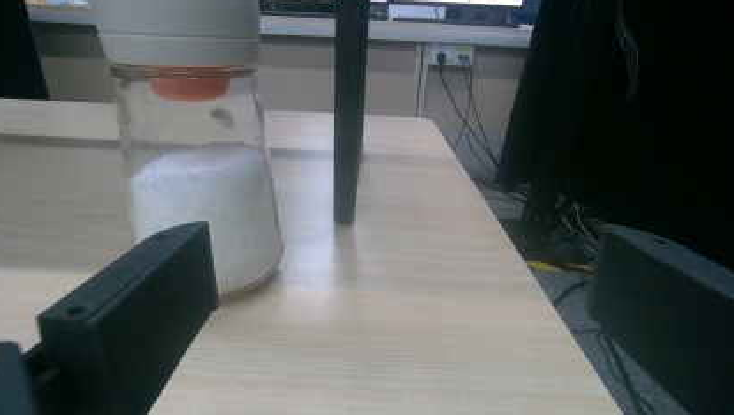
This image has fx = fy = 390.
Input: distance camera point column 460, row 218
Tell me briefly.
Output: Around 0.27 meters.
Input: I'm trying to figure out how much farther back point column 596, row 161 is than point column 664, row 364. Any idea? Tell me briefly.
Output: About 1.18 meters further away.
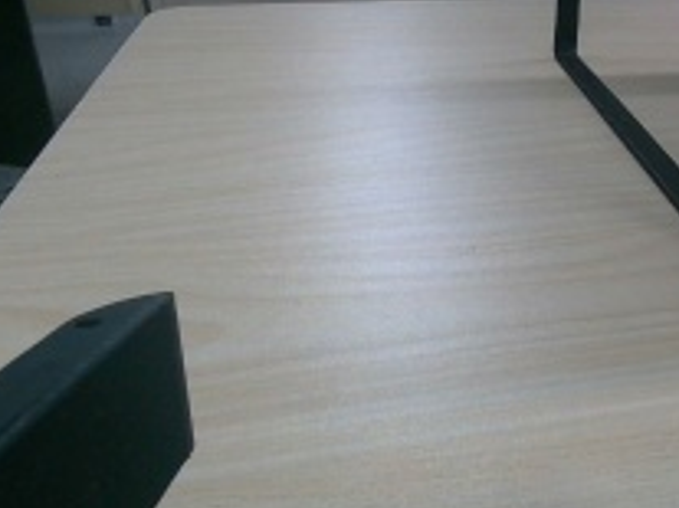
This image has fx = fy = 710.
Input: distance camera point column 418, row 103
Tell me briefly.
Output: Around 0.36 meters.
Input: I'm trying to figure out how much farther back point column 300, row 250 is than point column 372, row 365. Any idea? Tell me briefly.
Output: About 0.05 meters further away.
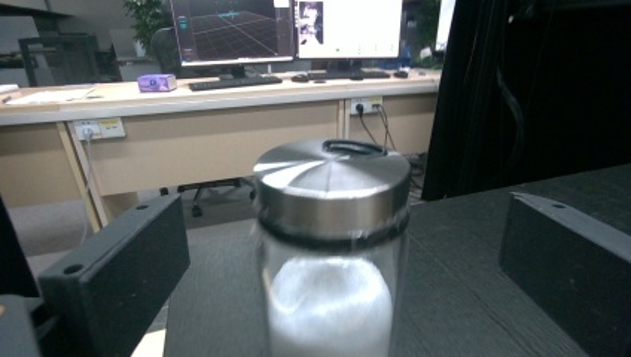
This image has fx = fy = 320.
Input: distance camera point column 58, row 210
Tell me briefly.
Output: Around 1.99 meters.
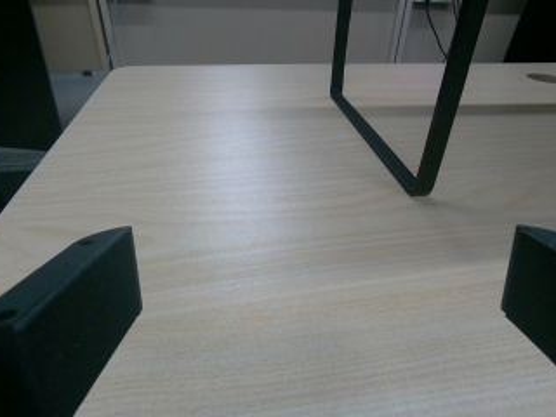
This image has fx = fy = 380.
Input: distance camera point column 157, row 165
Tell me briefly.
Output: Around 0.28 meters.
